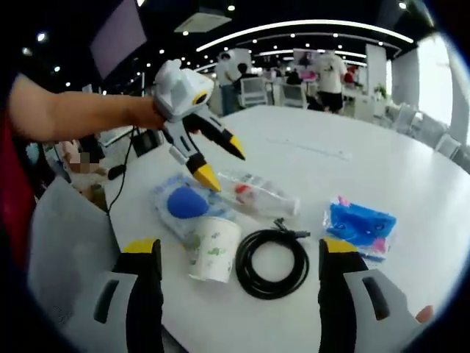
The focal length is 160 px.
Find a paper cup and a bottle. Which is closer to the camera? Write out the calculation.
Paper cup: at (219, 234), depth ≈ 18.6 cm
Bottle: at (252, 191), depth ≈ 26.8 cm
Depths: 18.6 < 26.8
Closer to the camera: paper cup
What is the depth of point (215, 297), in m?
0.161
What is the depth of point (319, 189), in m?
0.311
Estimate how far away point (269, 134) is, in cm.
60.6
